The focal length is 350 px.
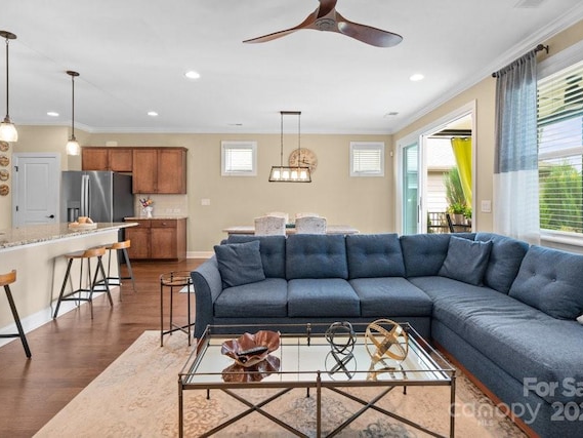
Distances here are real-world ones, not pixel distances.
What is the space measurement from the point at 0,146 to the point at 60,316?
461 centimetres

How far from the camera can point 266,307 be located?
2.74 metres

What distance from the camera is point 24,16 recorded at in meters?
3.03

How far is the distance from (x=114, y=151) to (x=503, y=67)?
6.73 meters

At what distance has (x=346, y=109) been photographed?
230 inches

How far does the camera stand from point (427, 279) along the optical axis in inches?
128

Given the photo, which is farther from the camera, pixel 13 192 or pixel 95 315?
pixel 13 192

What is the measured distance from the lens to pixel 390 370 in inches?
65.3

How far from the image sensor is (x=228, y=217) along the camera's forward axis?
24.7ft

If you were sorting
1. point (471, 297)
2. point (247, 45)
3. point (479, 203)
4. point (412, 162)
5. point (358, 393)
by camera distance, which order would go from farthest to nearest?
point (412, 162) → point (479, 203) → point (247, 45) → point (471, 297) → point (358, 393)

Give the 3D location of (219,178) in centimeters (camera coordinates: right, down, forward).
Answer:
(-150, -84, 750)

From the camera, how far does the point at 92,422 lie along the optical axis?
1955 mm

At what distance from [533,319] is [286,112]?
192 inches

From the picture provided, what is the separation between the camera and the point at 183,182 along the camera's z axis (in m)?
7.31

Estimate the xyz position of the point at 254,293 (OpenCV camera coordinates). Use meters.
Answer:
(-0.29, 0.60, 2.87)

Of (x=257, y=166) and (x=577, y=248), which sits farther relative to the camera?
(x=257, y=166)

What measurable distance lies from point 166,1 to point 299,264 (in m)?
2.43

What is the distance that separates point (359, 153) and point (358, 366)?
614 cm

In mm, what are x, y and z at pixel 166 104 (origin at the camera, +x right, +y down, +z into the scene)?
(-1959, -1805, 5625)

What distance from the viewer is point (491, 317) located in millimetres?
2203

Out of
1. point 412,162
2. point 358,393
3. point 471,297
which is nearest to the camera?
point 358,393

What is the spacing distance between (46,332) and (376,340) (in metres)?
3.09

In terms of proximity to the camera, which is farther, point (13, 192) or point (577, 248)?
point (13, 192)
